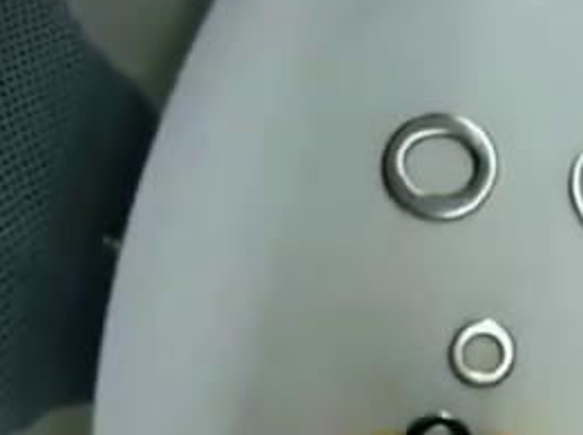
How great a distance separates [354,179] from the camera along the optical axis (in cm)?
14.5

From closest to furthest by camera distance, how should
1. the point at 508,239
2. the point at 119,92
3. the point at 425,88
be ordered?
1. the point at 508,239
2. the point at 425,88
3. the point at 119,92

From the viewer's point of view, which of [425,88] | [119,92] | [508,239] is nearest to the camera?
[508,239]

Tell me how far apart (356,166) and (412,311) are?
0.048 m

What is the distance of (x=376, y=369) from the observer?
0.125 m

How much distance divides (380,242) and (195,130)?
0.079m

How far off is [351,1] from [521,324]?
13.2 centimetres

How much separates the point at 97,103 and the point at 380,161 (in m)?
0.116

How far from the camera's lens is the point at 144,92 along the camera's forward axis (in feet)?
0.623

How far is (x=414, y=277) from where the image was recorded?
0.427 ft

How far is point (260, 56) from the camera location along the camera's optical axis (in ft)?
0.563

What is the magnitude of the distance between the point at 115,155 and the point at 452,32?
5.35 inches

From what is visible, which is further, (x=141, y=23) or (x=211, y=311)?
(x=141, y=23)

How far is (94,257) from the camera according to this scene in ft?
0.558

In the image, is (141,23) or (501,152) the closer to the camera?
(501,152)

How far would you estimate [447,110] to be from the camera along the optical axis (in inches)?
5.64

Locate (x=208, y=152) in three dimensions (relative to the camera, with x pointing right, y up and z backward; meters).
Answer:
(-0.029, 0.022, -0.163)

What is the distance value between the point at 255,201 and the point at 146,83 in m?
0.083

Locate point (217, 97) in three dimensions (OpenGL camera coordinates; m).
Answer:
(-0.029, 0.044, -0.171)

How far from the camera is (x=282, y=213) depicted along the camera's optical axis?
0.486ft

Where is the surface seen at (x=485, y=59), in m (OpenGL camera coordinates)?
(0.064, 0.055, -0.146)

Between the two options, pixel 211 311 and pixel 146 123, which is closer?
pixel 211 311

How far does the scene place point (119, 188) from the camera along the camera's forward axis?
0.179m
